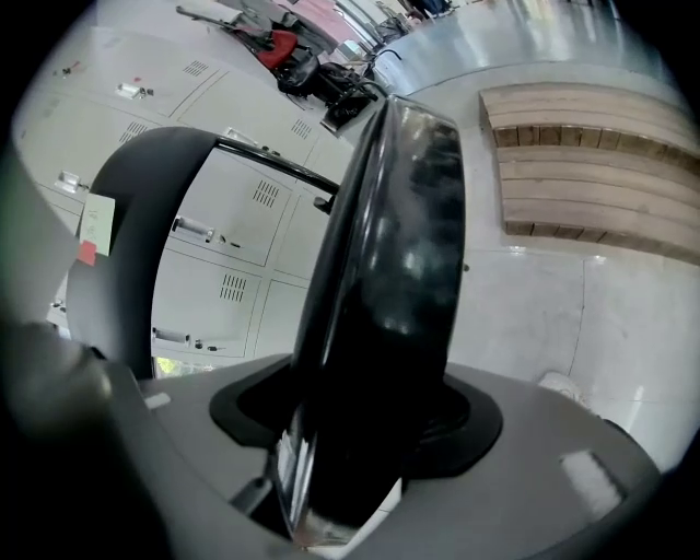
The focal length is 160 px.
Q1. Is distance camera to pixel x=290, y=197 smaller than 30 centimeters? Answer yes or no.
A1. no

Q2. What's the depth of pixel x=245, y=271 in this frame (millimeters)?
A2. 409 millimeters

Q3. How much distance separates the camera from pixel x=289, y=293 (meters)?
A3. 0.516 meters

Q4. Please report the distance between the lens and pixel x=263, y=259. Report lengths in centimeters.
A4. 44.2 centimeters

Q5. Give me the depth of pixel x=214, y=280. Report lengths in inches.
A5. 13.9 inches

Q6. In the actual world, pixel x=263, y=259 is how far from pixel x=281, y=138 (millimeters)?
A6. 398 millimeters

